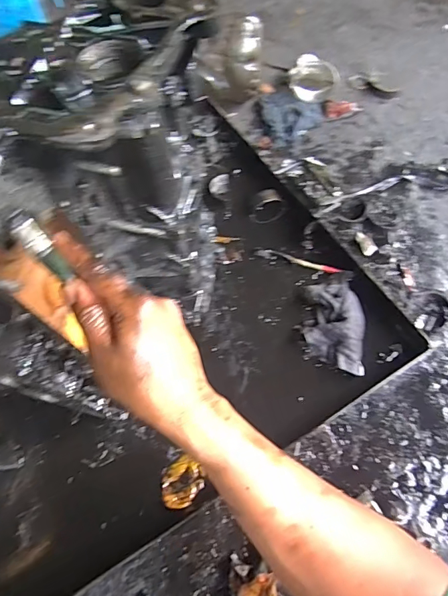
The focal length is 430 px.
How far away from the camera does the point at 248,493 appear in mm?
292

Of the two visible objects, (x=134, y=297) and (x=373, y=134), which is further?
(x=373, y=134)

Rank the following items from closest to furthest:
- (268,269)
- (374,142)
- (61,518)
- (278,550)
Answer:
(278,550) < (61,518) < (268,269) < (374,142)

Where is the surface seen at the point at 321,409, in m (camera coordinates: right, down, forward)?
(0.153, 0.173, 0.661)

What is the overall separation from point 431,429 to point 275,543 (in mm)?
443

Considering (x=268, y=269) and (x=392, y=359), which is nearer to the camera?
(x=392, y=359)

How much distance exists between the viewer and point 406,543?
296 mm

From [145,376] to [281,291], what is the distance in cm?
48.6

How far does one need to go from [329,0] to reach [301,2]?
0.251ft

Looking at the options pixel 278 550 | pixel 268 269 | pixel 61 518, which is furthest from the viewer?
pixel 268 269

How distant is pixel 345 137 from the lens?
0.918 m

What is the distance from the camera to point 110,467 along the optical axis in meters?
0.664

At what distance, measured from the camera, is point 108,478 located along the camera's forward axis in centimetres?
66.0

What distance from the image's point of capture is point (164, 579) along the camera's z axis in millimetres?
589

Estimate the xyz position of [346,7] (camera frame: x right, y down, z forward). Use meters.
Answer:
(0.329, -0.773, 1.120)

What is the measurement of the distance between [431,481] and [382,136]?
0.702 m

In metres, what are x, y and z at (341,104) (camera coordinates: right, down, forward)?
(0.269, -0.436, 0.951)

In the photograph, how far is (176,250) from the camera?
1.943 ft

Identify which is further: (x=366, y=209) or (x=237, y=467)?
(x=366, y=209)

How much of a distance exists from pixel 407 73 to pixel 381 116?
0.176m

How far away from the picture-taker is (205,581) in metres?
0.580

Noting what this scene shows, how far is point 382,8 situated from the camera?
1124 mm

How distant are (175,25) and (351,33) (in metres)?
0.952
